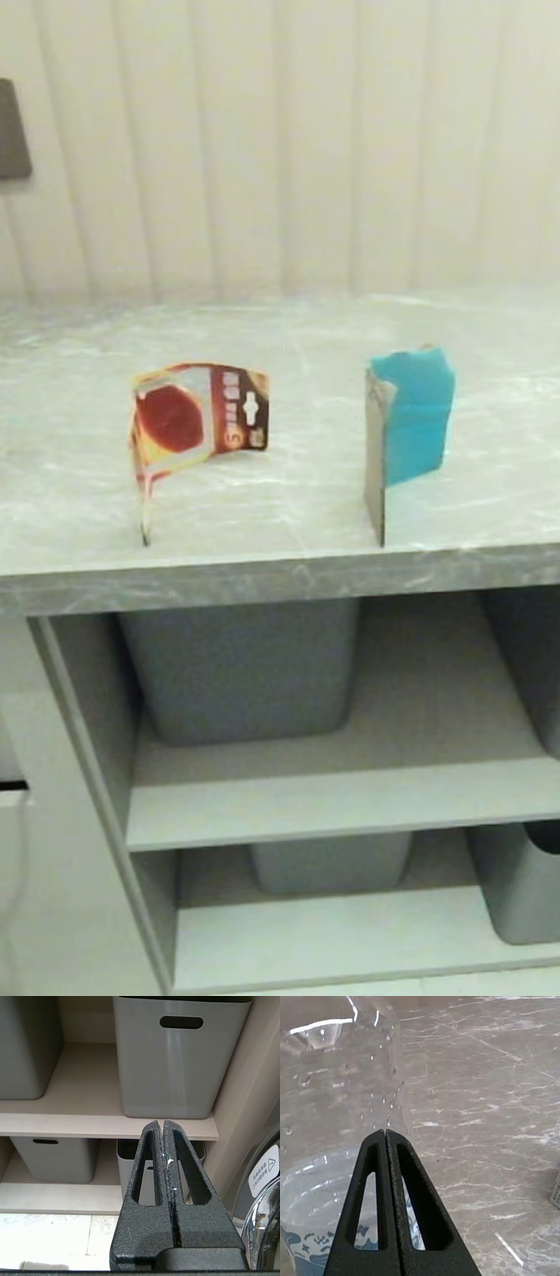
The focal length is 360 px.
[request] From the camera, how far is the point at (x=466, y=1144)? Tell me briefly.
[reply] The point at (x=466, y=1144) is at a depth of 13 inches.
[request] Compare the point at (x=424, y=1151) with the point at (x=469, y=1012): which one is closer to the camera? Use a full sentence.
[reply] Of the two, the point at (x=424, y=1151) and the point at (x=469, y=1012), the one nearest the camera is the point at (x=424, y=1151).
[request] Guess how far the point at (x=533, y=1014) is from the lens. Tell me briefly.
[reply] The point at (x=533, y=1014) sits 23 inches from the camera.
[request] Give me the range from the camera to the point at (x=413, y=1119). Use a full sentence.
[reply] As far as I can tell, the point at (x=413, y=1119) is 14 inches from the camera.
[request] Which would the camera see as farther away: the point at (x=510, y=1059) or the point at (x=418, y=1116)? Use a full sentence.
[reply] Of the pair the point at (x=510, y=1059) and the point at (x=418, y=1116), the one farther out is the point at (x=510, y=1059).
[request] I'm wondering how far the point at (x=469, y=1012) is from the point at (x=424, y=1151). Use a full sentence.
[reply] Taking depth into account, the point at (x=424, y=1151) and the point at (x=469, y=1012) are 14 inches apart.
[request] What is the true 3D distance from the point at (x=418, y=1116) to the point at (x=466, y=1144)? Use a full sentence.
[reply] Going straight from the point at (x=418, y=1116) to the point at (x=466, y=1144) covers 2 inches.
